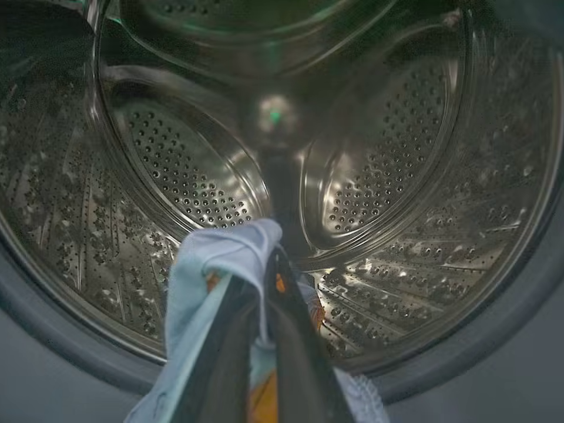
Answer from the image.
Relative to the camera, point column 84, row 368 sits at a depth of 0.196 m.
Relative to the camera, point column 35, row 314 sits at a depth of 0.191 m.
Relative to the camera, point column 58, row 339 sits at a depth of 0.194 m.
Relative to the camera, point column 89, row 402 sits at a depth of 0.183 m.
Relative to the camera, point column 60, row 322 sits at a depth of 0.201 m.
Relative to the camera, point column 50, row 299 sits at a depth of 0.202 m.
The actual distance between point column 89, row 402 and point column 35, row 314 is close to 0.071 m.
